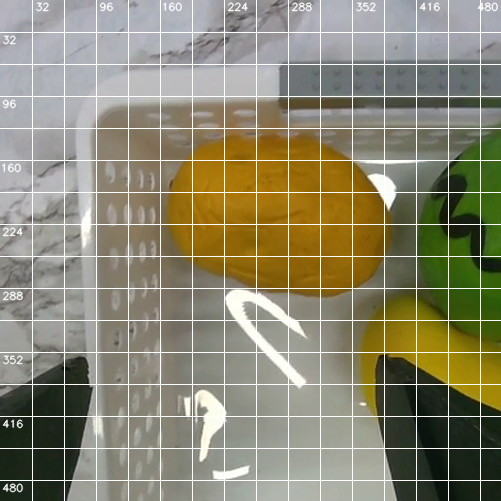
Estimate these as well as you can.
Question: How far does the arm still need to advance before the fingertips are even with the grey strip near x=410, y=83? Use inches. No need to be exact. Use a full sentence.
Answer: Depth-wise, along the approach, the grey strip near x=410, y=83 lies in front of the fingers by 3 inches.

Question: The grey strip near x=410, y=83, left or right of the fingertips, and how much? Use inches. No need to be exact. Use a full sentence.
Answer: The horizontal offset in the image from the tool tip to the grey strip near x=410, y=83 is 2 inches to the right.

